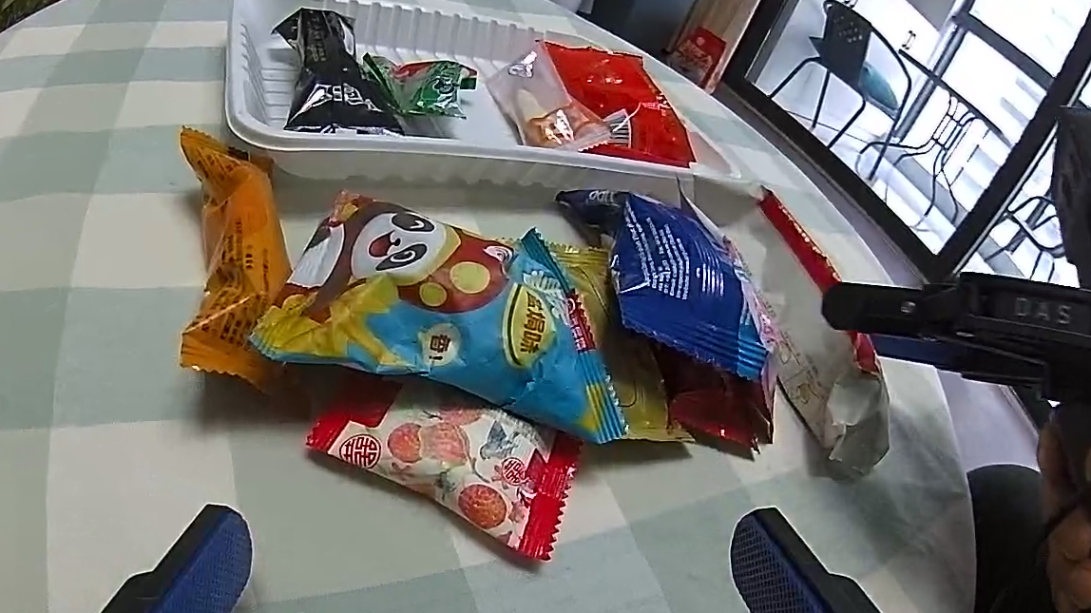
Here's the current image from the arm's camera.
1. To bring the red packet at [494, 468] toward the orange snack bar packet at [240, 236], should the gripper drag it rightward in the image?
no
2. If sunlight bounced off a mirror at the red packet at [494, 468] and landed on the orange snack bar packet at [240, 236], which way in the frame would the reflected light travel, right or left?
left
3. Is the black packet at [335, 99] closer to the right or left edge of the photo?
left
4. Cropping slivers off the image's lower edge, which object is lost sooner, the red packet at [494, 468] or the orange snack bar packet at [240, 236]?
the red packet
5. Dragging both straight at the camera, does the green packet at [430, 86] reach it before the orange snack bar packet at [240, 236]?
no
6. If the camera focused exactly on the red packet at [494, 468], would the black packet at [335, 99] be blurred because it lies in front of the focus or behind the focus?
behind the focus
